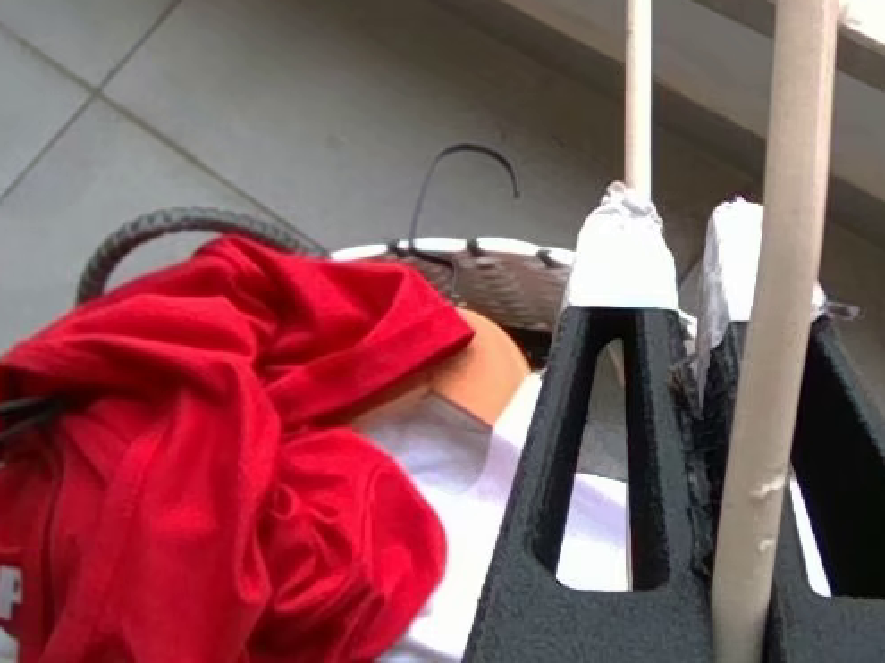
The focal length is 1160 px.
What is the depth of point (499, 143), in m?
1.013
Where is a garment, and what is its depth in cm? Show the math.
Location: (195, 542)
Opposite edges: (46, 329), (392, 642)
Apparent size = sqrt((392 - 46)^2 + (642 - 329)^2) = 467 px
Real size: about 19.6 cm
Distance from the camera = focal length * real size / apparent size = 1160 * 19.6 / 467 = 48.7 cm
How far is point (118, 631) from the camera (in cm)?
43.7
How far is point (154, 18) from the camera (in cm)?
116.4
